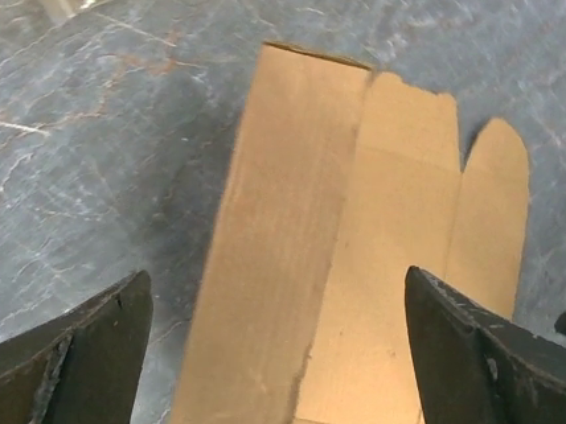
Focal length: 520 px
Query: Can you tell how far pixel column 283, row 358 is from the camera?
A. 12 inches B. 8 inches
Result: B
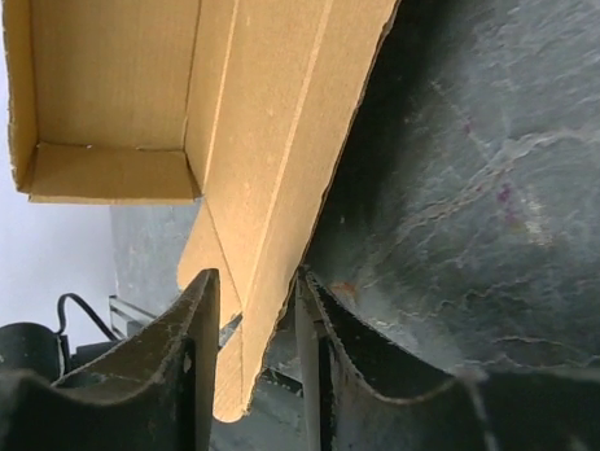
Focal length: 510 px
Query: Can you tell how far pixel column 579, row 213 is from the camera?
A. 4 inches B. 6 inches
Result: A
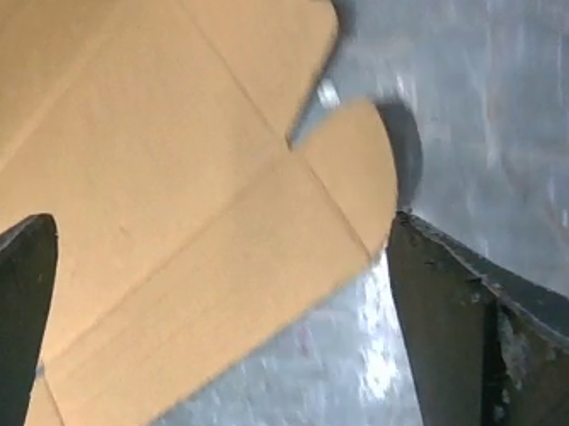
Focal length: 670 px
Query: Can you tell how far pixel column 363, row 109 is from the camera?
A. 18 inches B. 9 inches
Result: B
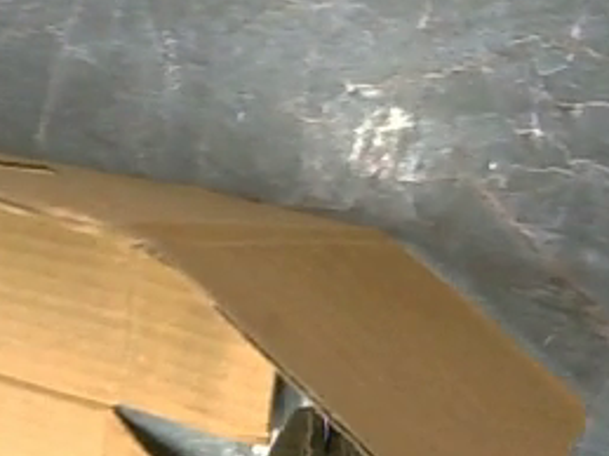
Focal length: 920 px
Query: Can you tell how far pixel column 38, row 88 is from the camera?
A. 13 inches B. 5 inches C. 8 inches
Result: C
